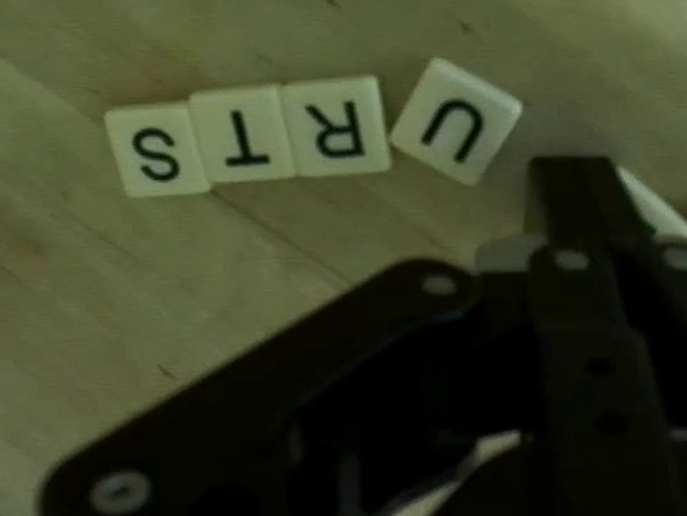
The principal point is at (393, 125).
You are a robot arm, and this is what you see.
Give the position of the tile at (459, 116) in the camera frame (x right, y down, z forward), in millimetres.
(12, -2, 171)
